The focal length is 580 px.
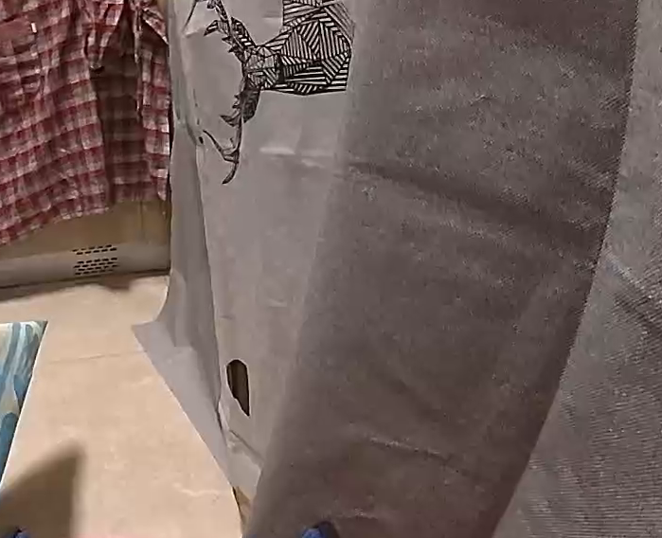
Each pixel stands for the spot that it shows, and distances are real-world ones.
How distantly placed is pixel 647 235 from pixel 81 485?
731 mm

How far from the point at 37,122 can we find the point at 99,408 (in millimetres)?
587

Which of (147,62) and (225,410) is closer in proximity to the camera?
(225,410)

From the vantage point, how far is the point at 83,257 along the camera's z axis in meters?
1.223

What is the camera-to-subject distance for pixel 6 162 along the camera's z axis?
101.4cm

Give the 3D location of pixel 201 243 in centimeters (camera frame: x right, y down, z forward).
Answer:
(-18.6, -3.8, 83.3)

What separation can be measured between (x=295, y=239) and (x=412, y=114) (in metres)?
0.204

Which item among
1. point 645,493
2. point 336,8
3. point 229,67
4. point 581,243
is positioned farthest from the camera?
point 229,67

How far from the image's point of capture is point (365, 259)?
0.243 m

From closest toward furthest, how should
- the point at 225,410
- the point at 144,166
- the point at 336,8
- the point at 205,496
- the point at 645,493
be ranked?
the point at 645,493 → the point at 336,8 → the point at 225,410 → the point at 205,496 → the point at 144,166

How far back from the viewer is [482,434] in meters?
0.228

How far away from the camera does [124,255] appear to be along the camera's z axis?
1259 millimetres

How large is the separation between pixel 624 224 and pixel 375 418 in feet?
0.459

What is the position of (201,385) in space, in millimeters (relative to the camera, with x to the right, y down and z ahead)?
(-204, 183, 890)

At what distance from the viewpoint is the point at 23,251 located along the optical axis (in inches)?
45.35

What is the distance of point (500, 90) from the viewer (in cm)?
19.6

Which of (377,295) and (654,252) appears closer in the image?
(654,252)

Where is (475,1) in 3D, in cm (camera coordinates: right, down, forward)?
(5.7, -9.7, 19.2)

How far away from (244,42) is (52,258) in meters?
0.989

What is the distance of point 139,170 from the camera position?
3.731 ft

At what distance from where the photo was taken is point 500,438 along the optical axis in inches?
8.82

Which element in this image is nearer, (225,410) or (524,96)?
(524,96)

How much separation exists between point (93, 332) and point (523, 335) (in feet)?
3.267
